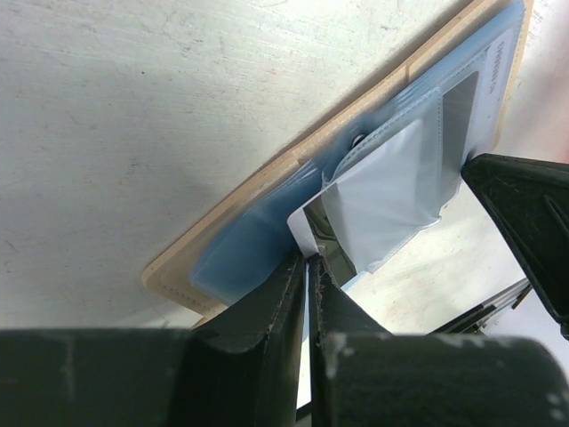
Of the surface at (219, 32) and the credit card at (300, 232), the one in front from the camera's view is the surface at (219, 32).
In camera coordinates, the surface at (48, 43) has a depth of 7.0 centimeters.
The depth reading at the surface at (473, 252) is 32.1 centimeters.
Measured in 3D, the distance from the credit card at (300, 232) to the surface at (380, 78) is 5.7 centimeters.
